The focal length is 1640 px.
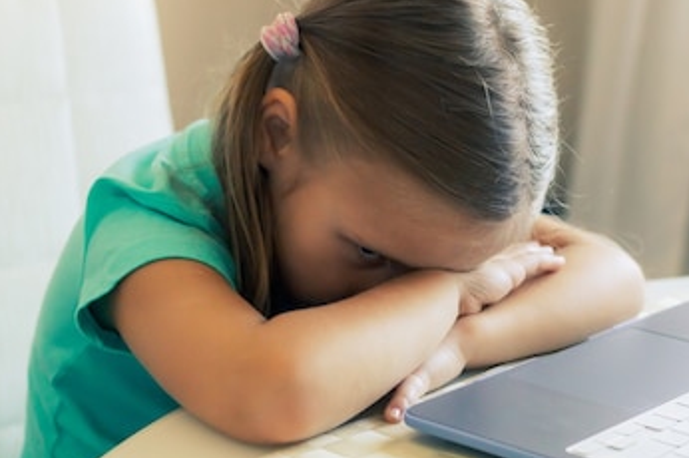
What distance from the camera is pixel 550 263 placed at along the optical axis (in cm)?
130

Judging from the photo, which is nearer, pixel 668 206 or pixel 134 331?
pixel 134 331

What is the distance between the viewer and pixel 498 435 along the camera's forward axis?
3.31ft

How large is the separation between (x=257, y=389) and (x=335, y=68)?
0.26 metres

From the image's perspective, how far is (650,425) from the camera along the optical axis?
103 centimetres

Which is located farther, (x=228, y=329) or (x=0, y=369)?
(x=0, y=369)

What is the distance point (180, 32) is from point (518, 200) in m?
0.99

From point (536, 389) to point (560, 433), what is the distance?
0.10 metres

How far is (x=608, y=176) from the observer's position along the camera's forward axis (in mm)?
2223

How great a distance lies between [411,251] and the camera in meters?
1.15

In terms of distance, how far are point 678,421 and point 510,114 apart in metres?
0.24

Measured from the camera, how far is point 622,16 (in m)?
2.19

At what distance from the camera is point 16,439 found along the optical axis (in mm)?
1450

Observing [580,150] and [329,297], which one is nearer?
[329,297]

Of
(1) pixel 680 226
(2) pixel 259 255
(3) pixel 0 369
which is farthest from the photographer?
(1) pixel 680 226

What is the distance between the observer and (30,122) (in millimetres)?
1449

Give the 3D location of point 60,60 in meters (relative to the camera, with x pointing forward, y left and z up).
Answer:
(1.48, 0.25, 0.15)

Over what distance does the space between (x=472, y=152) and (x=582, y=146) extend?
1.20 meters

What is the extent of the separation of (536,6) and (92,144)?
1110mm

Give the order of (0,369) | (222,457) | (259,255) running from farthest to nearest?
(0,369) → (259,255) → (222,457)

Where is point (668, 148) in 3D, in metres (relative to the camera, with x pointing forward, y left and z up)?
(2.16, -0.43, 0.11)

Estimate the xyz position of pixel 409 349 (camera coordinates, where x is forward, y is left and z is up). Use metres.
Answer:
(1.09, -0.04, -0.08)

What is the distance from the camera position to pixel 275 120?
1.20 meters
